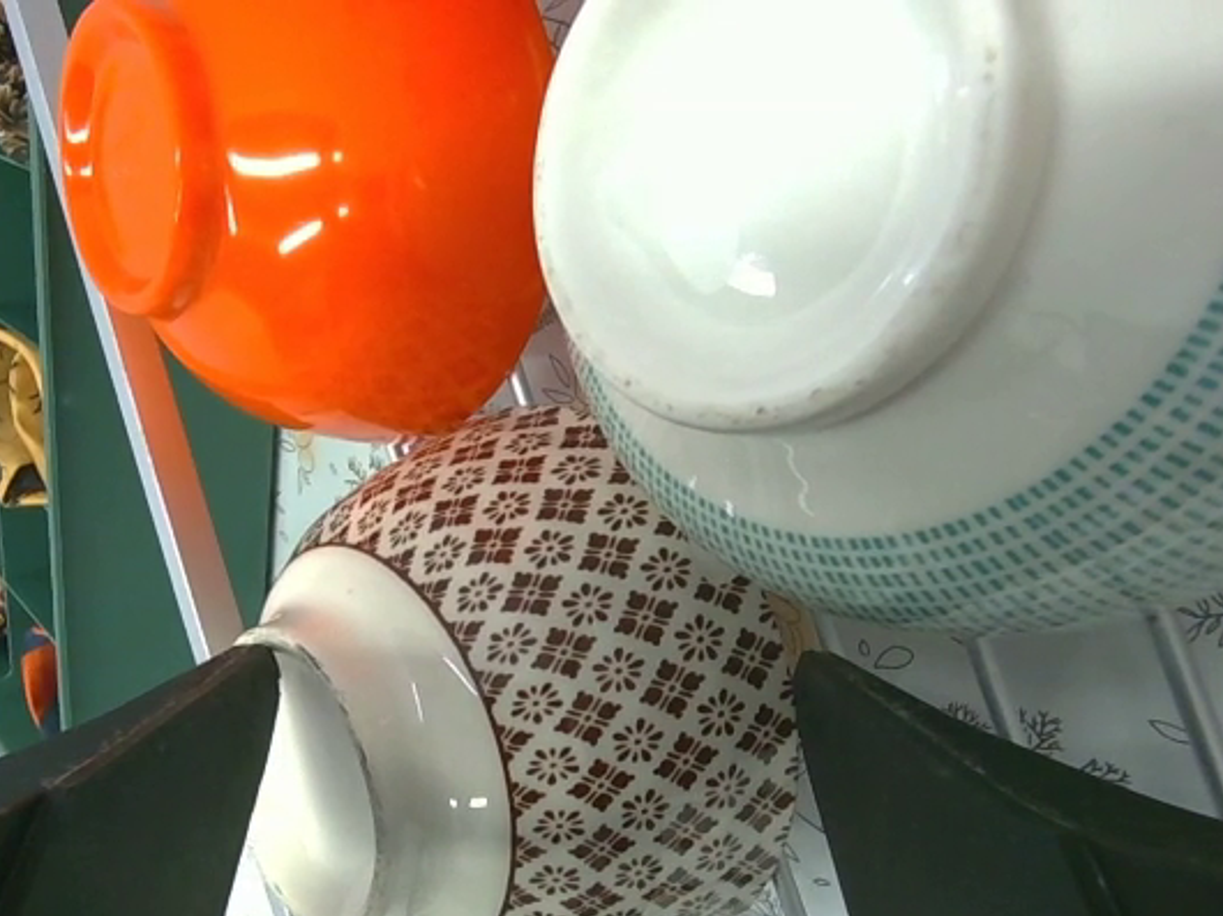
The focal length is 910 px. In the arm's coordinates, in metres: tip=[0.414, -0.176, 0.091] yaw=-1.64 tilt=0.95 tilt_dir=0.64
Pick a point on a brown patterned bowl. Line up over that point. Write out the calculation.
Brown patterned bowl: pixel (608, 670)
Where the gripper would land: (534, 671)
Gap right in the picture ~ 0.021 m
Gap up in the picture ~ 0.007 m
Picture right, in the arm's axes = (cos(yaw), sin(yaw)) = (cos(-1.64), sin(-1.64)) = (-0.069, -0.998)
Picture up, in the arm's axes = (-sin(yaw), cos(yaw)) = (0.998, -0.069)
Move = gap right * picture right + gap up * picture up = 0.021 * (-0.069, -0.998) + 0.007 * (0.998, -0.069) = (0.006, -0.021) m
New position = tip + move = (0.414, -0.176) + (0.006, -0.021) = (0.420, -0.197) m
Distance to move = sqrt(0.006**2 + (-0.021)**2) = 0.022 m
Lined up before the move (within 0.02 m)? 0.022 >= 0.02, so no
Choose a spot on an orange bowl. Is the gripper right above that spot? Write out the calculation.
Orange bowl: pixel (331, 208)
Where the gripper would land: (534, 671)
Gap right in the picture ~ -0.033 m
Gap up in the picture ~ 0.074 m
Picture right, in the arm's axes = (cos(yaw), sin(yaw)) = (cos(-1.64), sin(-1.64)) = (-0.069, -0.998)
Picture up, in the arm's axes = (-sin(yaw), cos(yaw)) = (0.998, -0.069)
Move = gap right * picture right + gap up * picture up = -0.033 * (-0.069, -0.998) + 0.074 * (0.998, -0.069) = (0.076, 0.028) m
New position = tip + move = (0.414, -0.176) + (0.076, 0.028) = (0.490, -0.148) m
Distance to move = sqrt(0.076**2 + 0.028**2) = 0.081 m
Lined up (within 0.02 m)? 0.081 >= 0.02, so no
